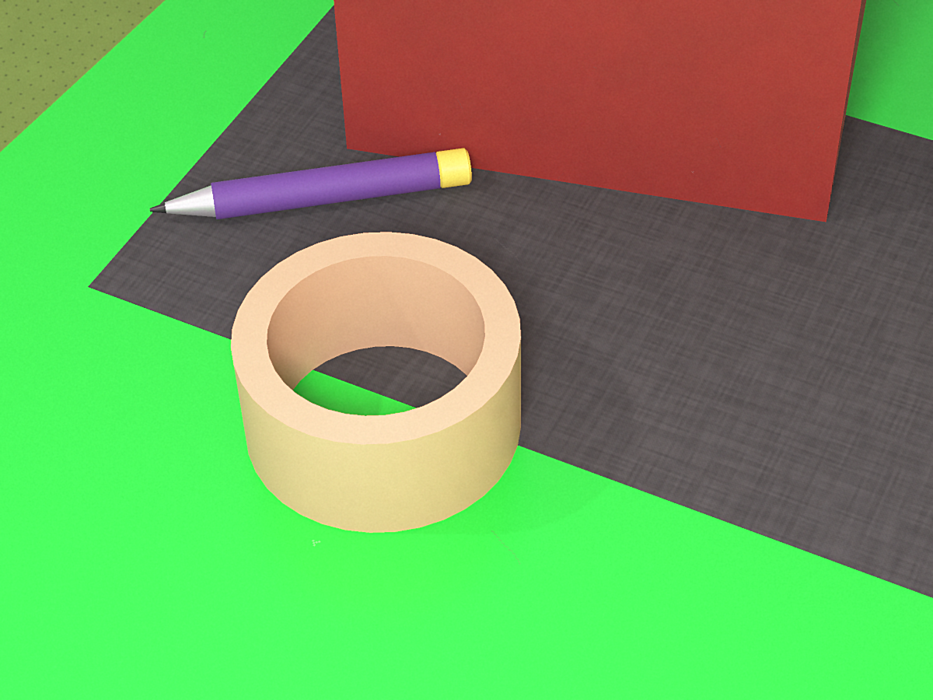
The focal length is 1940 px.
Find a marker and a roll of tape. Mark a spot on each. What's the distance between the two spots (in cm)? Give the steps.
Marker: pixel (325, 185), depth ≈ 77.7 cm
Roll of tape: pixel (365, 312), depth ≈ 71.9 cm
Difference across the image ≈ 5.5 cm
Depth difference = 77.7 - 71.9 = 5.8 cm
Distance = √(difference across the image² + depth difference²) = √(5.5² + 5.8²) = 8.0 cm
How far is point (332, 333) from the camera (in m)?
0.721
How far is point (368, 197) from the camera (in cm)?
78.4
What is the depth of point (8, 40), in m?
2.179
